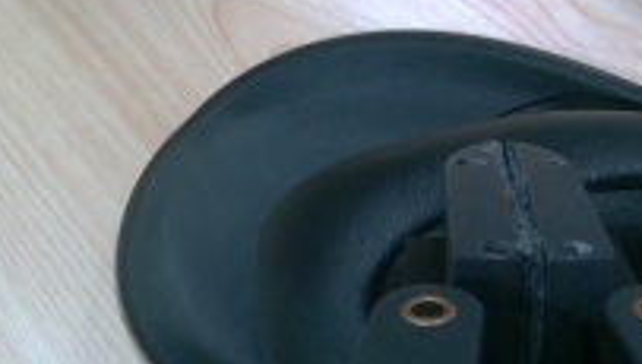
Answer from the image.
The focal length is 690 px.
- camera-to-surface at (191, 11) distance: 226 mm
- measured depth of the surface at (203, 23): 223 mm
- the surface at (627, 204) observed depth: 137 mm
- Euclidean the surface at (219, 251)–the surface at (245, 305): 16 mm
